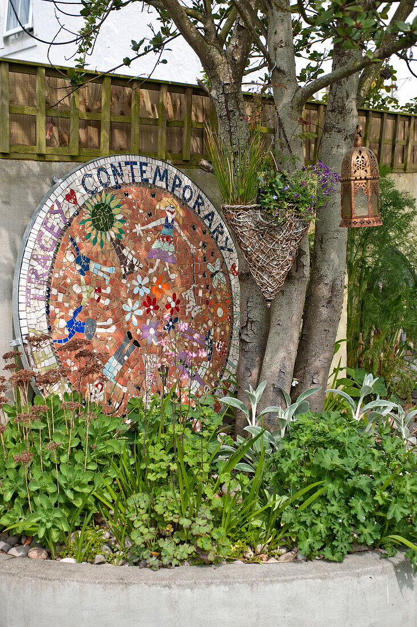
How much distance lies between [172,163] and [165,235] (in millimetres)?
533

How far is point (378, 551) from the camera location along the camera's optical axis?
261cm

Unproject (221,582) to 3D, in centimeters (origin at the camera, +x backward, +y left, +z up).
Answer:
(-235, -5, -112)

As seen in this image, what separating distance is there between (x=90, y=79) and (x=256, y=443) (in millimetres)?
2415

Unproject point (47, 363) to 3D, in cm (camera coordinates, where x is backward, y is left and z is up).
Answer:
(-338, 97, -30)

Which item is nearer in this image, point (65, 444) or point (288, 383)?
point (65, 444)

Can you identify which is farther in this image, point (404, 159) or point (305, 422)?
point (404, 159)

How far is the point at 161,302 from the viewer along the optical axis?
389 cm

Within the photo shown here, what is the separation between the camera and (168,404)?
3332 mm

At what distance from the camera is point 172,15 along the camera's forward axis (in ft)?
10.5

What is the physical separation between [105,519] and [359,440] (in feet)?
4.25

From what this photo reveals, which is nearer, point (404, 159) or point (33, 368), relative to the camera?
point (33, 368)

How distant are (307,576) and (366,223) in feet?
5.65

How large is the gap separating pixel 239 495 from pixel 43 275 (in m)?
1.73

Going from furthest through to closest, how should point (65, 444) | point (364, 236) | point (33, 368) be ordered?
point (364, 236)
point (33, 368)
point (65, 444)

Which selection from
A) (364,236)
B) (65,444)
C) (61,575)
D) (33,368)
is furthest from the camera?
(364,236)

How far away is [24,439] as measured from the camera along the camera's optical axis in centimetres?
287

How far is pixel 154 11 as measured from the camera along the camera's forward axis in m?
6.61

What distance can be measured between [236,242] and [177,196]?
991 millimetres

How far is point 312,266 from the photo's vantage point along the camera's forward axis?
3.68 metres

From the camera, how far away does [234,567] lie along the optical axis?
8.06 ft

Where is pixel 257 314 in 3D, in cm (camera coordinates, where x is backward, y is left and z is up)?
(-360, -32, -1)

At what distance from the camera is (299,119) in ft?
10.9
